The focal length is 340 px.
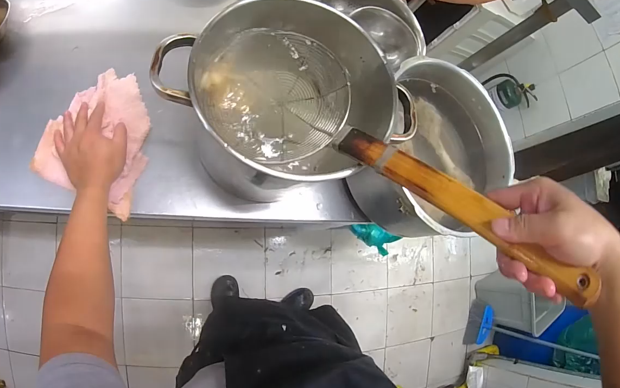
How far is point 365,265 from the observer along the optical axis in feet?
5.11

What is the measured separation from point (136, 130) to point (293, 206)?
29.8 centimetres

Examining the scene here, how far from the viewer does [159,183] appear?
50.7 cm

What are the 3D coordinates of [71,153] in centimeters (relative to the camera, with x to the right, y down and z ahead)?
(-35.3, -6.3, 40.4)

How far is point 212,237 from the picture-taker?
52.12 inches

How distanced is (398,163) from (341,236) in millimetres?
1262

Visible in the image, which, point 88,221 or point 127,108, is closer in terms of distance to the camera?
point 88,221

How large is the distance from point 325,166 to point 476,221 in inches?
8.93

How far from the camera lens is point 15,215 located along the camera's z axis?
1.00m

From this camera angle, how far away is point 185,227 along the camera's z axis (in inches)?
50.82

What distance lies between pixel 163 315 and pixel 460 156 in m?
1.19

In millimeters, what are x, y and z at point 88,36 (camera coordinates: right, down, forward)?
(-425, -322, 500)

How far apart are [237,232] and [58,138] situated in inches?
38.32

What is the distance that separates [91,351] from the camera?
0.26 meters

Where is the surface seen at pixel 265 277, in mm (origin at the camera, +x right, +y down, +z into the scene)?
(-183, 354, 1374)

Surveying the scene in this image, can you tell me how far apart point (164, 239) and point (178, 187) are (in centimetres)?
85.8

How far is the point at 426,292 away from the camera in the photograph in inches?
65.84

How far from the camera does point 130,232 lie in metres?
1.23

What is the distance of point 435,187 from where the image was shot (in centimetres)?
29.3

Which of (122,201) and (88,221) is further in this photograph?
(122,201)
